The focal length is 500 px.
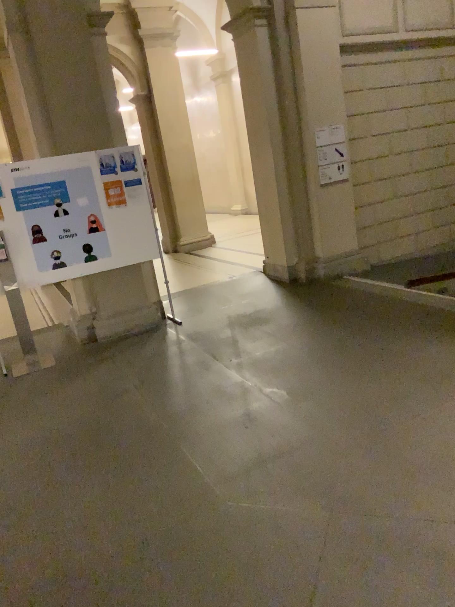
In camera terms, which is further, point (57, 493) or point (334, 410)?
point (334, 410)

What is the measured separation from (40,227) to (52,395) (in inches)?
68.9

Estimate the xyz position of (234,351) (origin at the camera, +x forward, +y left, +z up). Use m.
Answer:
(4.44, -0.07, -0.48)

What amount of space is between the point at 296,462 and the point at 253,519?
472mm

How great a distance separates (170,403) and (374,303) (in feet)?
7.86

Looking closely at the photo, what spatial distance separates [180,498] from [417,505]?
44.7 inches

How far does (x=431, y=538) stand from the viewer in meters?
2.04

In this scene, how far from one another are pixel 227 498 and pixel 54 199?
3598 millimetres

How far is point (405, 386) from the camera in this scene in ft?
10.8

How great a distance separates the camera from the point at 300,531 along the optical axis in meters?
2.19

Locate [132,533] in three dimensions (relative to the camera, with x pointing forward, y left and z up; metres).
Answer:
(2.36, 0.44, -1.11)

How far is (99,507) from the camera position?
2.60 meters

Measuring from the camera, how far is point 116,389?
4066mm

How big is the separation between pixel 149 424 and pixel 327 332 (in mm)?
1875

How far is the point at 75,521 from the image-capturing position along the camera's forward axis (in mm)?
2520

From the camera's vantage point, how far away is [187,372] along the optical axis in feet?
13.6

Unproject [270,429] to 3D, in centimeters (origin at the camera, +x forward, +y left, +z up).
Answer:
(307, -27, -81)

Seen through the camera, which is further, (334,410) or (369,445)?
(334,410)

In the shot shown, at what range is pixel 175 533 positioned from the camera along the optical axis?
7.58 ft

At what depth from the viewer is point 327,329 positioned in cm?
454
